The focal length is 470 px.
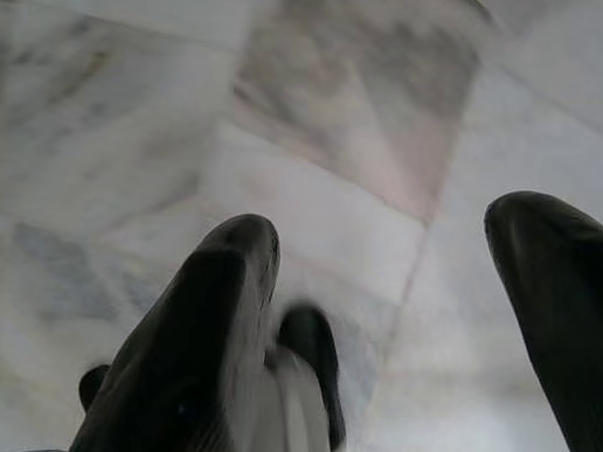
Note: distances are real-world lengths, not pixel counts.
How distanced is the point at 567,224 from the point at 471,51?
0.634 metres

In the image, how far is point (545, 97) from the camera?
0.627m

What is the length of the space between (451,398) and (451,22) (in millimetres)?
510

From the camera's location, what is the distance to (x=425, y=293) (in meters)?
0.629

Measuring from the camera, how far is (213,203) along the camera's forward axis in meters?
0.656

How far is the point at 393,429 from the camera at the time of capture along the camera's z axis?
24.72 inches

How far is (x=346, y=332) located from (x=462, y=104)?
347mm

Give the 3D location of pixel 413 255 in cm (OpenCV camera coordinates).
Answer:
(15.0, 3.9, 63.2)

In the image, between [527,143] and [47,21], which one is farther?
[47,21]

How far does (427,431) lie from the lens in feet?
2.049

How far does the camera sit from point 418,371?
0.627 meters

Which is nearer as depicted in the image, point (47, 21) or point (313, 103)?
point (313, 103)

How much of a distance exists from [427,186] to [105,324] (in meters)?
0.482

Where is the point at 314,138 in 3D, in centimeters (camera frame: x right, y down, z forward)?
(1.9, -12.1, 64.7)

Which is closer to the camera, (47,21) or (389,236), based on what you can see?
(389,236)

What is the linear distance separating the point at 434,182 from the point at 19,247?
599mm

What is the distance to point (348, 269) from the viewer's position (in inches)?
25.09

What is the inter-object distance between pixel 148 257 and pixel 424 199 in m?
0.388

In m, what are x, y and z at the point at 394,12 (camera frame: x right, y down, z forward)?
(0.131, -0.300, 0.644)

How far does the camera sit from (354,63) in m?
0.646

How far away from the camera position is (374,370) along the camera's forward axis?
0.631 meters
